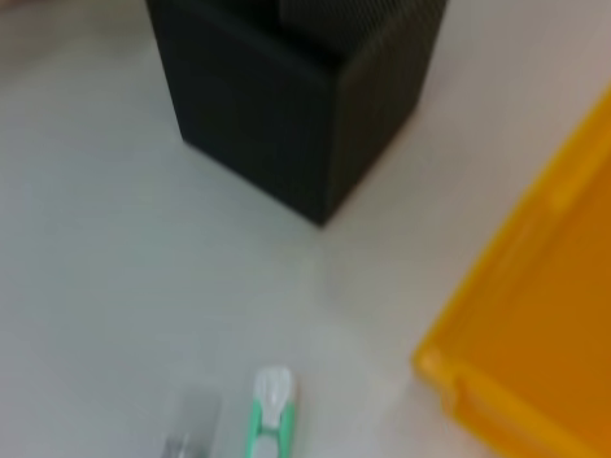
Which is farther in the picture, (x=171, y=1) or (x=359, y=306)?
(x=359, y=306)

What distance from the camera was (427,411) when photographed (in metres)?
0.282

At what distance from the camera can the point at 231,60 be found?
0.240m

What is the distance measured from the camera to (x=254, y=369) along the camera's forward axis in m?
0.287

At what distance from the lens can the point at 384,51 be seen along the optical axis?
0.237m

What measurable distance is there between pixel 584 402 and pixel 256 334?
11.9 centimetres

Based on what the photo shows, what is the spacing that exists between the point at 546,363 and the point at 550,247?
46mm

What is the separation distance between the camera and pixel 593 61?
33.9cm

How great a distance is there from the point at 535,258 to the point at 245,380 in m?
0.119

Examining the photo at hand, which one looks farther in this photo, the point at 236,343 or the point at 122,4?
the point at 122,4

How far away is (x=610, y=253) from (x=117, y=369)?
190 mm

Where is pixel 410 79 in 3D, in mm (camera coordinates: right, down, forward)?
(38, -54, 288)

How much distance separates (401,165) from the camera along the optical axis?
32.0 cm

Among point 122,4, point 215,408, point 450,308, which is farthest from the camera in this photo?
point 122,4

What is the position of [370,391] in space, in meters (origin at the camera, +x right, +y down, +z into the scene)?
(0.023, 0.059, 0.284)

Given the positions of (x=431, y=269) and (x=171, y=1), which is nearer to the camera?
(x=171, y=1)

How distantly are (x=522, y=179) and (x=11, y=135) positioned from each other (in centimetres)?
20.8

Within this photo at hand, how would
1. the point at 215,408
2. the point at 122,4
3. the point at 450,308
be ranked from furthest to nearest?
1. the point at 122,4
2. the point at 215,408
3. the point at 450,308

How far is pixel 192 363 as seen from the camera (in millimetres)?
287

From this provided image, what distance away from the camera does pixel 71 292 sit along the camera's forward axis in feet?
0.973

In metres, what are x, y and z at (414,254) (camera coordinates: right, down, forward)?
(0.042, 0.010, 0.305)

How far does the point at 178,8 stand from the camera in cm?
23.4
